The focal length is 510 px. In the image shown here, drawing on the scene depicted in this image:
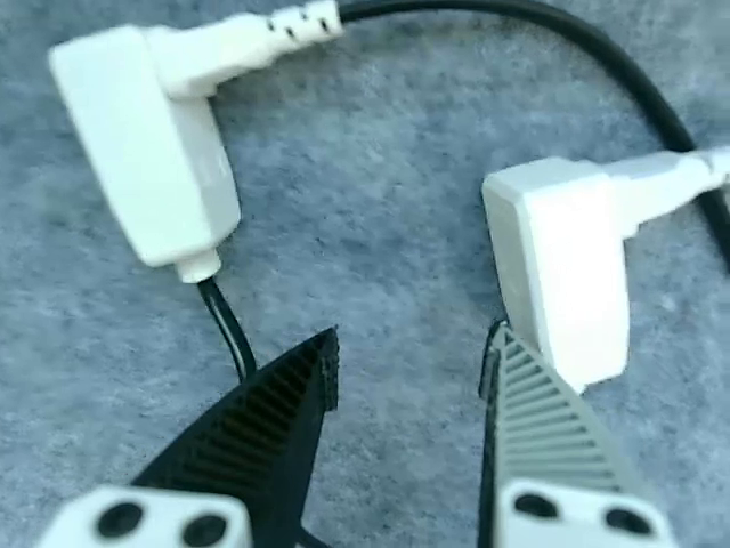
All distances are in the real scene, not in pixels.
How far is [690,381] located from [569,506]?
93 millimetres

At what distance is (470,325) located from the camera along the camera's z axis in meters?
0.147

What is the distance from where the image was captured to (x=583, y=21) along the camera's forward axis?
0.374ft

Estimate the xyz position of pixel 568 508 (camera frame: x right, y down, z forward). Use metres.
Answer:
(0.029, 0.033, 0.074)

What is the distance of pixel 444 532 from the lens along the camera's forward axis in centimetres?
17.6

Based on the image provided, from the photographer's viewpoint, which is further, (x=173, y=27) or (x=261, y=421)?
(x=173, y=27)

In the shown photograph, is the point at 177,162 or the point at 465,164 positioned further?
the point at 465,164

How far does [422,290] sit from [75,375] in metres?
0.117

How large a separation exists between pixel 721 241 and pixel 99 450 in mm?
201

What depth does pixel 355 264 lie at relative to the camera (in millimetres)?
144

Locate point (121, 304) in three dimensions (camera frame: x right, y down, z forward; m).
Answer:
(-0.074, 0.009, 0.157)

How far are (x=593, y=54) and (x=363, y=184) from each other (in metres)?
0.061

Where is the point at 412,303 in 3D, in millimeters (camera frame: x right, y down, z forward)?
(14, 8, 146)

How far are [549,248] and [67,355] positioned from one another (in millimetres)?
150

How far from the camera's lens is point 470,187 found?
0.434 ft

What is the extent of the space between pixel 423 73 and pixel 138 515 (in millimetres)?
107

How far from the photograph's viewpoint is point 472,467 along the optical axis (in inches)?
6.50

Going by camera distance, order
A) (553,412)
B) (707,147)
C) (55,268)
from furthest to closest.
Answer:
(55,268) → (707,147) → (553,412)

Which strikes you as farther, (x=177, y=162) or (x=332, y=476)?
(x=332, y=476)

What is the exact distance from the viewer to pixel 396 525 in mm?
178

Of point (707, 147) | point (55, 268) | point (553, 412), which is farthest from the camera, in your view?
point (55, 268)

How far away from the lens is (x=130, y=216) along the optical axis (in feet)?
0.374

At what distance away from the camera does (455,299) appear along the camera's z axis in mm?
144
